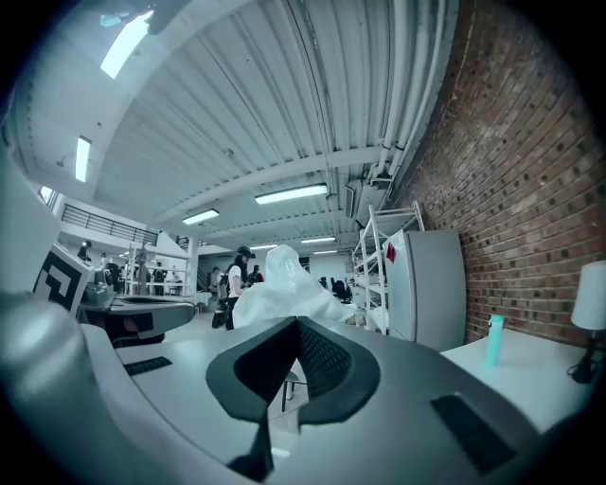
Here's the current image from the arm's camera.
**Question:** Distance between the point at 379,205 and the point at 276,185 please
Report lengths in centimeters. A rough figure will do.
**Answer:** 204 centimeters.

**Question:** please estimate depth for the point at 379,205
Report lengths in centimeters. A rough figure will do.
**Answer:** 259 centimeters.

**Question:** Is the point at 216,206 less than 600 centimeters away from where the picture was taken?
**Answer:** Yes.

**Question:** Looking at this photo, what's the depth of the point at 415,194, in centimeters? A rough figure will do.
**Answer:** 148 centimeters.

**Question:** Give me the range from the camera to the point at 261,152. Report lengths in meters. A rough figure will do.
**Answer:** 1.76 meters.

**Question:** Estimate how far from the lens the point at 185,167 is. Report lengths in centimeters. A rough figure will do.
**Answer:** 176 centimeters.

